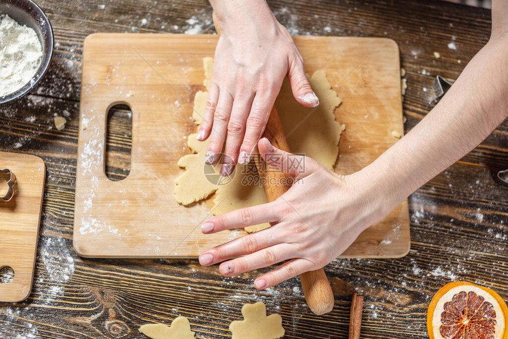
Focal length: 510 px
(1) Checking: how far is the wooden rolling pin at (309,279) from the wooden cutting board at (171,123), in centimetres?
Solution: roughly 21.7 centimetres
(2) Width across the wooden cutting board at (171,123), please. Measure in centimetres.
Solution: roughly 22.0 centimetres
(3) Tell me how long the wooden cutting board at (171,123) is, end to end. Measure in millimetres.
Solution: roughly 348 millimetres
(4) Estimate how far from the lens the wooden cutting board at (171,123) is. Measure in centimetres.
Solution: roughly 54.5 centimetres
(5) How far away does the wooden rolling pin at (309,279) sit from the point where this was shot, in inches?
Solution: roughly 19.2 inches
